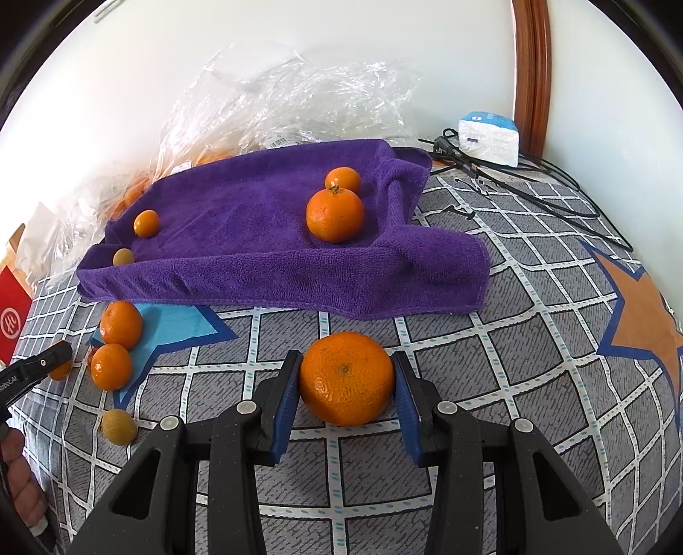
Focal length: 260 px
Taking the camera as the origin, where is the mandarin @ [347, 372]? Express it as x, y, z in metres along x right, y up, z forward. (0.000, -0.031, 0.095)
